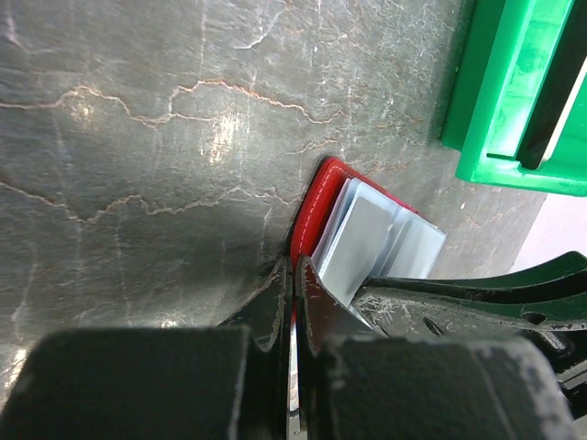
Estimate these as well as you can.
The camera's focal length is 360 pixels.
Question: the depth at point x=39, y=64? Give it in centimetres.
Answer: 7.0 cm

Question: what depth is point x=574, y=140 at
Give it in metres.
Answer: 0.257 m

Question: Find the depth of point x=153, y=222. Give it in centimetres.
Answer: 10.1 cm

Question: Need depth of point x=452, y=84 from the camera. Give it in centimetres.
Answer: 20.1 cm

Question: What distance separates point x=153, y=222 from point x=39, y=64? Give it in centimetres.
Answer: 4.5 cm

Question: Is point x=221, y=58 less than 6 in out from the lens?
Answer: yes

